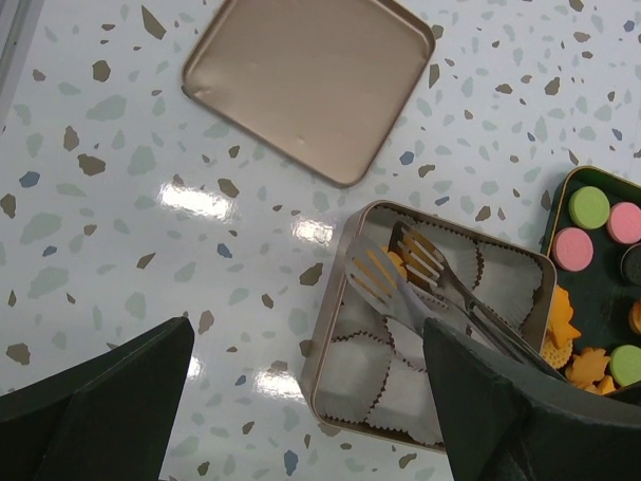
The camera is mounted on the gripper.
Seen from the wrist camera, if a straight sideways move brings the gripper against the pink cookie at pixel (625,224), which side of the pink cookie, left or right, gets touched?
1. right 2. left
2.
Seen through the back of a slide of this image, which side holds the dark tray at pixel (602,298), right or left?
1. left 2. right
1.
